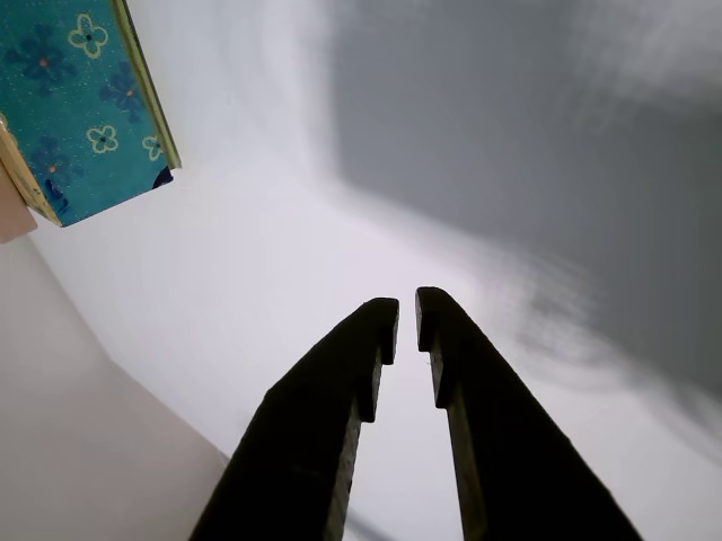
Which lies at the greater depth: the spot at pixel x=414, y=413 or the spot at pixel x=610, y=455?

spot at pixel x=414, y=413

Work out how far the spot at pixel x=70, y=91 is from the camera's viewpoint. (in metres) Digits only.

0.175

How far away does the spot at pixel x=478, y=292 sit from the point where this was shot (metres)? Digits only.

0.177

In this image, which is closer: the spot at pixel x=481, y=266 or the spot at pixel x=653, y=318?

spot at pixel x=653, y=318

how far apart the spot at pixel x=386, y=278 and the spot at pixel x=414, y=413
(in metres) Digits only.

0.053

Give me the depth of the spot at pixel x=386, y=278. (in metres) Digits only.

0.197

